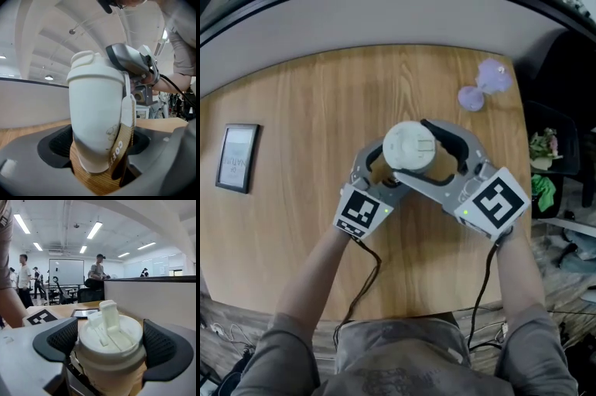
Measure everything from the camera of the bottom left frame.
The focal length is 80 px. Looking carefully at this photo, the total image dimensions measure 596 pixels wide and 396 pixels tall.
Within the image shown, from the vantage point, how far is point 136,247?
5064 millimetres

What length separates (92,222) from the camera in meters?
2.90

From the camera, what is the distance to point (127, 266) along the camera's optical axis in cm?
604.3

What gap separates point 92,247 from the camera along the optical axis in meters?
5.85

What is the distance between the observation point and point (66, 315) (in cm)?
62.5

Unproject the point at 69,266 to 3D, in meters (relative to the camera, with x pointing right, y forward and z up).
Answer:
(-1.023, 2.758, 1.055)

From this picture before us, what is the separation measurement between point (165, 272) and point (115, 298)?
4992mm

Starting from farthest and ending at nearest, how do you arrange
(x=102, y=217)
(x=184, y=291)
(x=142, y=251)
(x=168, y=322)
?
(x=142, y=251)
(x=102, y=217)
(x=168, y=322)
(x=184, y=291)

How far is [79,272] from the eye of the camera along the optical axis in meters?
2.90

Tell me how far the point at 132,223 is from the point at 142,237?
1499mm

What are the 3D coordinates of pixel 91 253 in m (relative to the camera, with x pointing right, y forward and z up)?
(-0.598, 6.144, 3.551)

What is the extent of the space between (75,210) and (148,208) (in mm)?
2722

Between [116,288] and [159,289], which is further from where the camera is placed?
[116,288]

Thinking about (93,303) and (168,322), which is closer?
(168,322)

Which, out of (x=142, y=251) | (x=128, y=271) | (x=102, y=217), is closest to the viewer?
(x=102, y=217)

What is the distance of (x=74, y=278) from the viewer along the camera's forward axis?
289.5 cm

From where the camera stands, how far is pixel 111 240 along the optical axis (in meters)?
4.70

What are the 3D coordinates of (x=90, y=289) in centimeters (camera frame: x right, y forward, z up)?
(-10.0, 111.0, 11.1)

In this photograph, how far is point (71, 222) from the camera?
2.79m

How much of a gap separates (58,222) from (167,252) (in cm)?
592.5

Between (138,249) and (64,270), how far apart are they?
5353 millimetres

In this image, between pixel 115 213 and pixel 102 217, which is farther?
pixel 102 217

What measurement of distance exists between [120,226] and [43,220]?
3.67 metres
